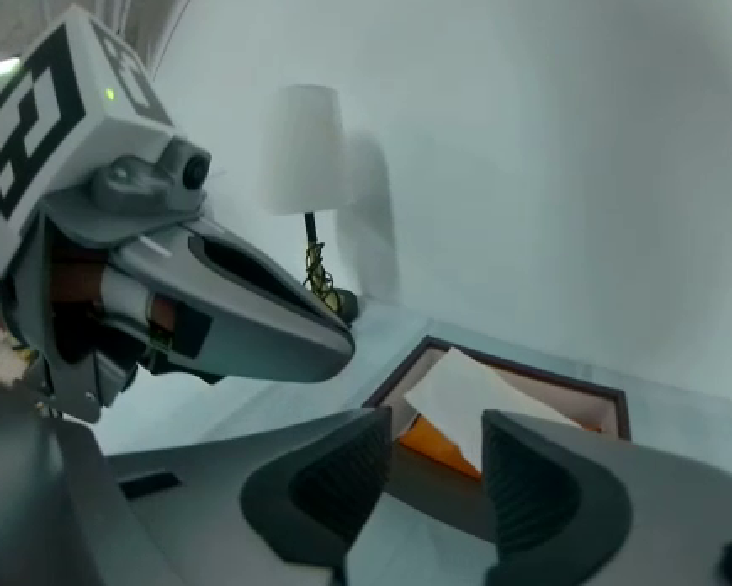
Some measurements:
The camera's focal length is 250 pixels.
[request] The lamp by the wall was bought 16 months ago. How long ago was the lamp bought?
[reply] 16 months ago
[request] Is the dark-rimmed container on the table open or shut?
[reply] It is open at the top.
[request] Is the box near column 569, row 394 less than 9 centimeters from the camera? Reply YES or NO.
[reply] NO.
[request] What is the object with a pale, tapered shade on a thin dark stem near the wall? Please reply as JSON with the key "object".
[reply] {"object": "table lamp"}
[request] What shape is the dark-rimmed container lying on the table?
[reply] It is rectangular.
